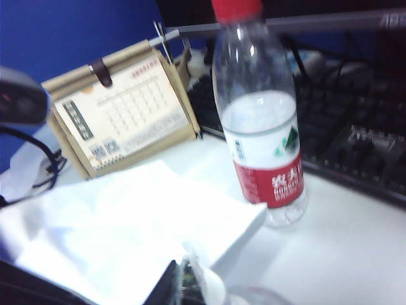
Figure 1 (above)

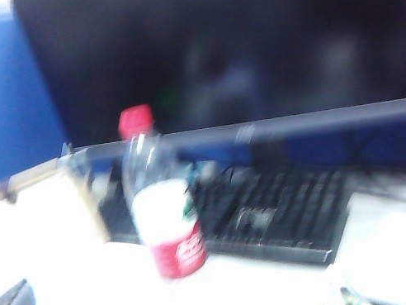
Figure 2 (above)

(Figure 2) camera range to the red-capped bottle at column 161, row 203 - 39.5 cm
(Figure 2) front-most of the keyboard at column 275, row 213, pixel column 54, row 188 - the keyboard at column 275, row 213
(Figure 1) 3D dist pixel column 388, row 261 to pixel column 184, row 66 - 50.7 cm
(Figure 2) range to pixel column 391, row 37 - 41.3 cm
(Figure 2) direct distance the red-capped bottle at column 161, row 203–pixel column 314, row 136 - 33.4 cm
